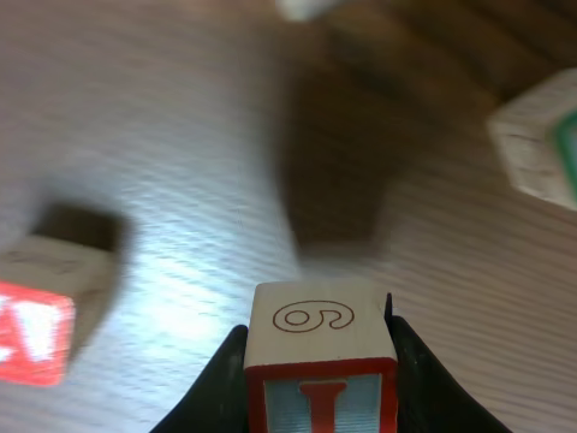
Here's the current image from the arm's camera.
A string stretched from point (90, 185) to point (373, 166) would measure 92 mm.
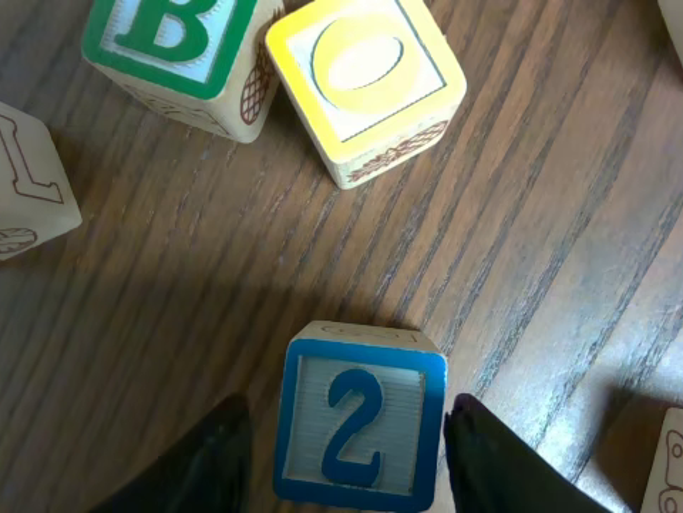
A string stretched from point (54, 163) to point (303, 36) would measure 73 mm.
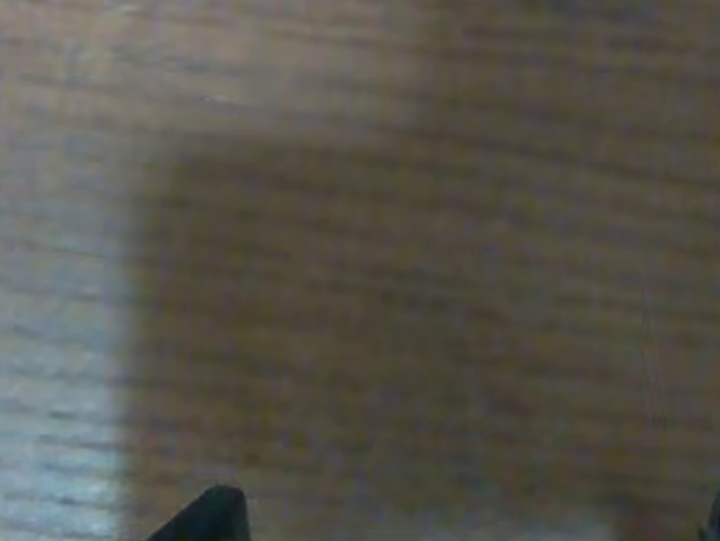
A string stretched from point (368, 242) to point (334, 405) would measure 19 mm.
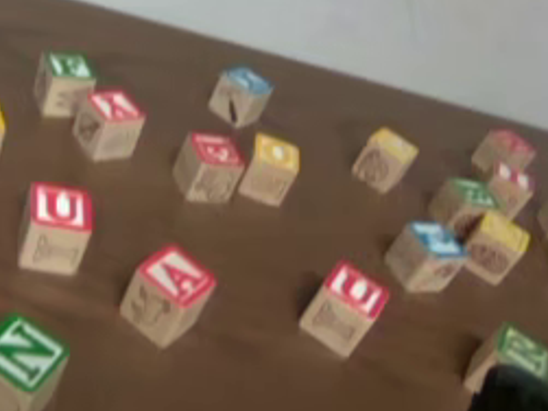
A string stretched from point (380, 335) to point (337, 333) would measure 41 mm.
